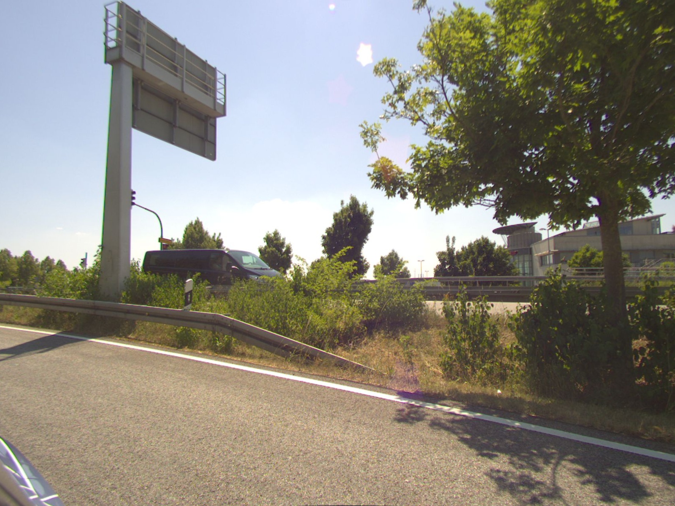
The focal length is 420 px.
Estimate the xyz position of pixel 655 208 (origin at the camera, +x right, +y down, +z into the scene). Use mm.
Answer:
(4109, -561, 5320)

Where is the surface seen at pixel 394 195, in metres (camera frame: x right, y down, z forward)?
(0.80, -0.78, 5.82)

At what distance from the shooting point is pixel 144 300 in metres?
9.82

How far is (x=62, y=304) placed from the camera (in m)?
10.2

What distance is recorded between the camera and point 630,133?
16.4 feet

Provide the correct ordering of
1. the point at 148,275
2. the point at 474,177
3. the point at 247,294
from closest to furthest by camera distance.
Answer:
the point at 474,177
the point at 247,294
the point at 148,275

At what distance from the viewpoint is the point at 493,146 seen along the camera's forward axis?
484cm

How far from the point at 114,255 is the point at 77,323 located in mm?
1980

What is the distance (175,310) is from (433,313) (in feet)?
18.6

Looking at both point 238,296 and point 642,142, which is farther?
point 238,296

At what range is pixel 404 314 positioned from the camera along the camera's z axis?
8368 millimetres

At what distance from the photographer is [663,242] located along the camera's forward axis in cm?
6870

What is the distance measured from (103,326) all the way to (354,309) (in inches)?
220

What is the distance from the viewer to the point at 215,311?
31.3 feet

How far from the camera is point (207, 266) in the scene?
1358cm

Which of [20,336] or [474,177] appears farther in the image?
[20,336]

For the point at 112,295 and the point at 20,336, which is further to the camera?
the point at 112,295

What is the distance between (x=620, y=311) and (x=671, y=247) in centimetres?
8197

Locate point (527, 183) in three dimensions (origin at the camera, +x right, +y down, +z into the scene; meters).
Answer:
(2.37, -0.84, 5.16)

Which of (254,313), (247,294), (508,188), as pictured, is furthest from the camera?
(247,294)

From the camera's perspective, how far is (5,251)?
233ft

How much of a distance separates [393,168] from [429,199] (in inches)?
26.2

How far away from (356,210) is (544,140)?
30.9 metres
